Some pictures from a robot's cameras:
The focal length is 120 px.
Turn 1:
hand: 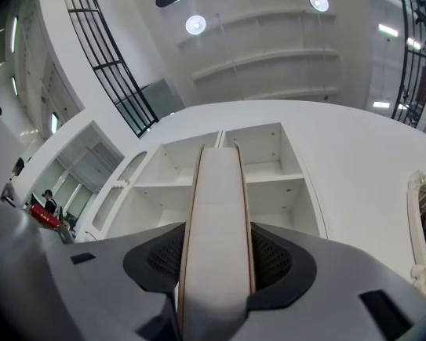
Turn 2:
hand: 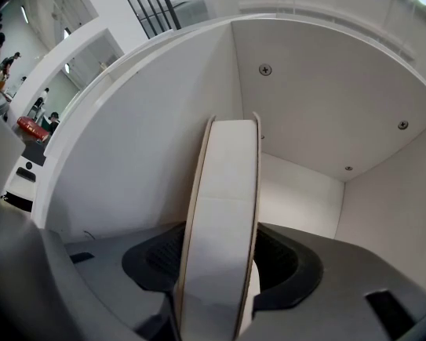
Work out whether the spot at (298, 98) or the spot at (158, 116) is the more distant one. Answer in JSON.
{"value": "spot at (298, 98)"}
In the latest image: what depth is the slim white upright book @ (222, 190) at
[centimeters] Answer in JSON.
{"value_cm": 8.8}
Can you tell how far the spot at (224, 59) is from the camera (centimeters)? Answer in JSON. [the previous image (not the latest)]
{"value_cm": 264.7}
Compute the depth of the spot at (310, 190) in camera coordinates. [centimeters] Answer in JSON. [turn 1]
{"value_cm": 23.1}
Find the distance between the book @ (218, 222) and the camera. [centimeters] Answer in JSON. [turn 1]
{"value_cm": 8.9}
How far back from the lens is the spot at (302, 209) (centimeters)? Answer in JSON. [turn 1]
{"value_cm": 27.3}
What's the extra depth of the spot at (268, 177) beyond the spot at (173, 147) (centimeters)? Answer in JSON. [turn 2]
{"value_cm": 14.4}
